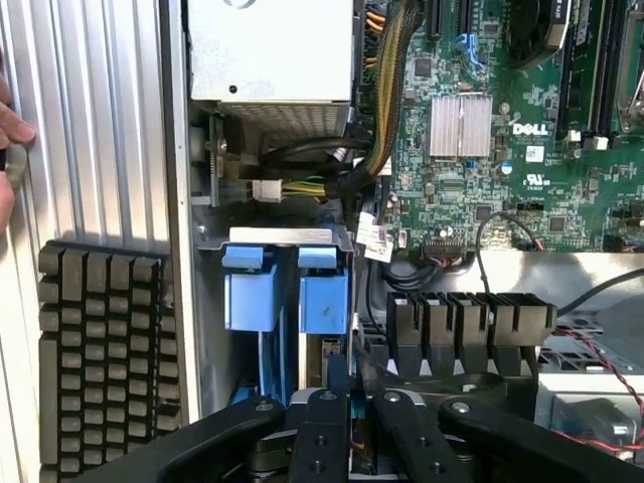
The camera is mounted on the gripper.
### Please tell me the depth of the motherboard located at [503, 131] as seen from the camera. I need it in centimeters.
29.6

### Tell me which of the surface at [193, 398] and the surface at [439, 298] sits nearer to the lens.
surface at [193, 398]

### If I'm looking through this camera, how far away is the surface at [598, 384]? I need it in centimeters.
24.1

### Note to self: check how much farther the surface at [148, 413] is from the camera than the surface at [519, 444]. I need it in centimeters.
24.3

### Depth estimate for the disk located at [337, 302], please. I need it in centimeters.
17.6

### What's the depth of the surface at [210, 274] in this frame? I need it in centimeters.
18.5

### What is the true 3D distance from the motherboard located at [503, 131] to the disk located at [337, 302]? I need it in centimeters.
20.9

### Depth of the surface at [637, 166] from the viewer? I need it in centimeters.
29.9

